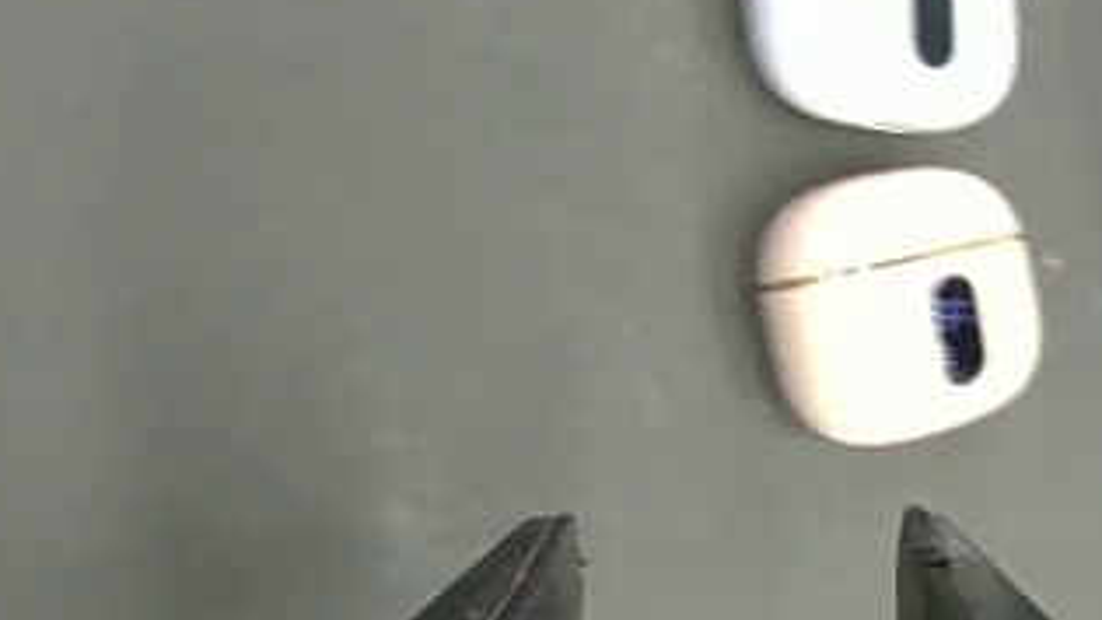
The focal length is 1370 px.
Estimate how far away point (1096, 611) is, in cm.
27.8
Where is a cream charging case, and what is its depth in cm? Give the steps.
Location: (890, 274)
Opposite edges: (868, 178), (931, 432)
Size in pixels = sqrt((931 - 868)^2 + (432 - 178)^2) = 262 px
Actual size: about 4.3 cm
Depth = focal length * actual size / size in pixels = 1370 * 4.3 / 262 = 22.5 cm
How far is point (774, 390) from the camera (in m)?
0.235
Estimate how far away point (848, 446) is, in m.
0.243
